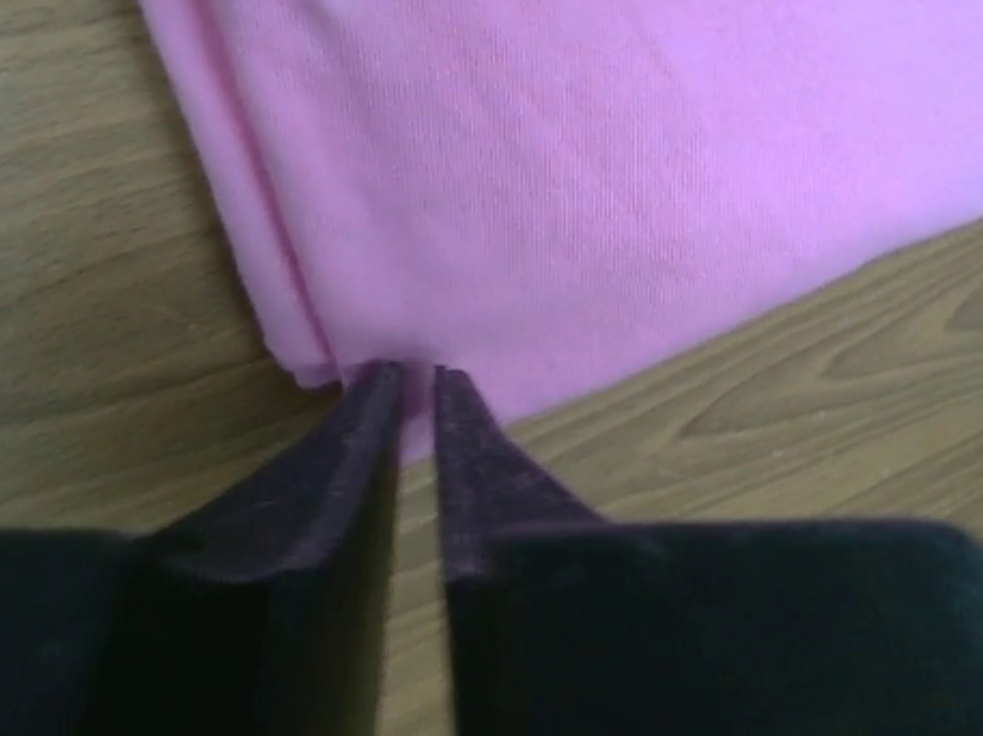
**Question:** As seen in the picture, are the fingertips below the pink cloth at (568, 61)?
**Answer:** yes

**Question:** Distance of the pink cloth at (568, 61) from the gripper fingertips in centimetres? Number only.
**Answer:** 6.3

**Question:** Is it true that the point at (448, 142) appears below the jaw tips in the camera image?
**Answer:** no

